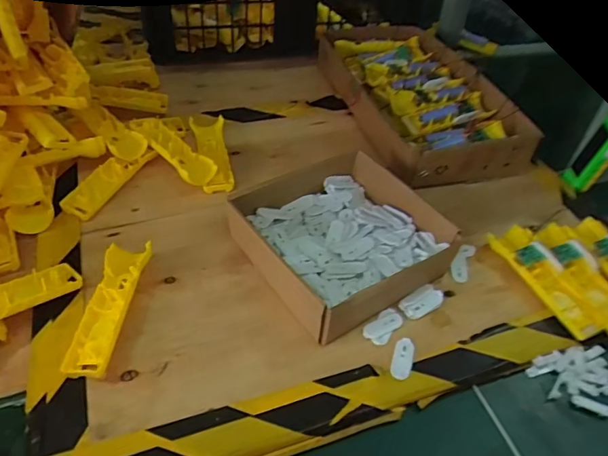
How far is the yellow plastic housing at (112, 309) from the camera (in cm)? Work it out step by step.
Opposite edges: (149, 240), (95, 378)
Actual size ≈ 15.6 cm
Size in the image = √((149 - 95)² + (378 - 240)²) = 148 px
Focal length ≈ 470 px
Depth = focal length × actual size / size in the image = 470 × 15.6 / 148 = 49.5 cm
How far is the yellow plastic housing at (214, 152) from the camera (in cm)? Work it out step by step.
Opposite edges: (217, 117), (229, 191)
Actual size ≈ 11.2 cm
Size in the image = √((229 - 217)² + (191 - 117)²) = 75 px
Depth = focal length × actual size / size in the image = 470 × 11.2 / 75 = 70.2 cm
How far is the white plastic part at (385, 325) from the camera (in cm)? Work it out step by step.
Opposite edges: (362, 333), (402, 317)
Actual size ≈ 4.8 cm
Size in the image = √((402 - 362)² + (333 - 317)²) = 43 px
Depth = focal length × actual size / size in the image = 470 × 4.8 / 43 = 52.5 cm
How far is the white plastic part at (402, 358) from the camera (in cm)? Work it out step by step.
Opposite edges: (407, 337), (398, 380)
Actual size ≈ 4.5 cm
Size in the image = √((407 - 398)² + (380 - 337)²) = 44 px
Depth = focal length × actual size / size in the image = 470 × 4.5 / 44 = 48.1 cm
